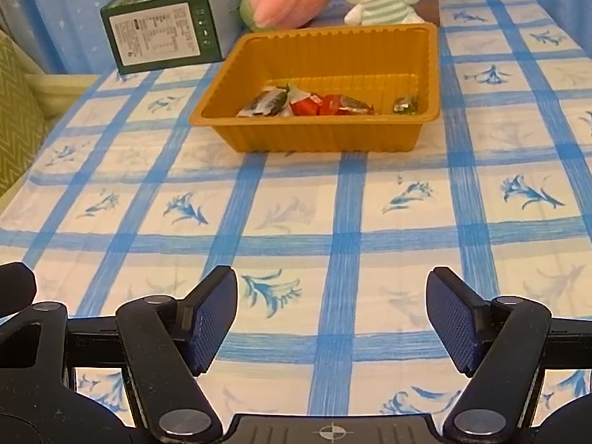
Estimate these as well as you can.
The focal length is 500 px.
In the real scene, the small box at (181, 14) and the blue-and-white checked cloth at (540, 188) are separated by 61 centimetres, point to point.
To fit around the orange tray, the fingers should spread 28 centimetres.
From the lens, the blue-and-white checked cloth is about 48 centimetres away.
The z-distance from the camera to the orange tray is 69 centimetres.
